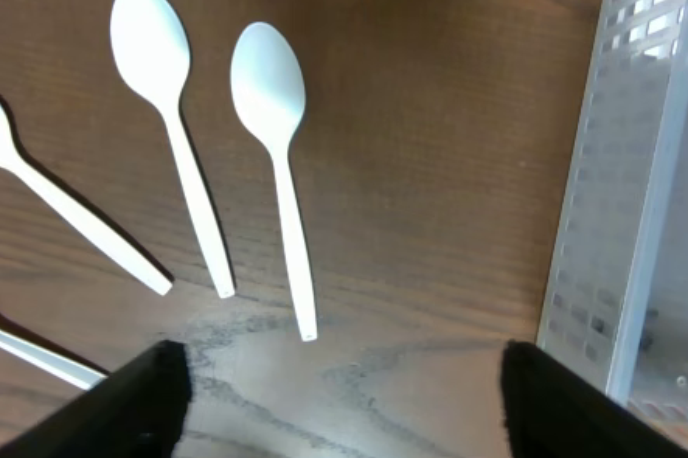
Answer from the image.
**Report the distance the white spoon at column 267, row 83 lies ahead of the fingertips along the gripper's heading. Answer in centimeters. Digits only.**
19.2

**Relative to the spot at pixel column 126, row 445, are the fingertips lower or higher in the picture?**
higher

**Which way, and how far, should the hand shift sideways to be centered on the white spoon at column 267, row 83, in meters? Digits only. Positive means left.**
0.037

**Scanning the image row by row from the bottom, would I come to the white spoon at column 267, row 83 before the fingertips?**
no

